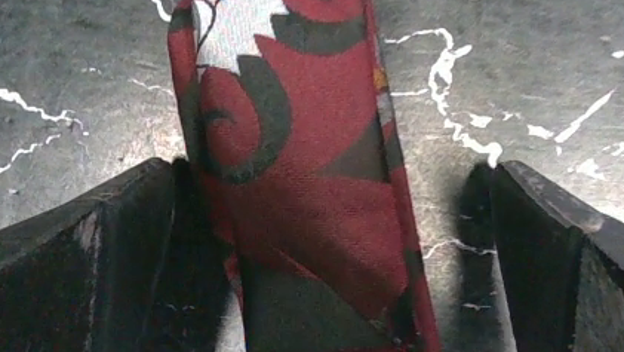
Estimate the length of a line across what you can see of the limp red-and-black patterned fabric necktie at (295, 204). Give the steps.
Real span ≈ 4.0 cm
Endpoints: (210, 222), (406, 182)
Span in pixels = √((406 − 210)² + (222 − 182)²) = 200 px
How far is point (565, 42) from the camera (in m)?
0.160
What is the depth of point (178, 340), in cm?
15.1
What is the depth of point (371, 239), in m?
0.115
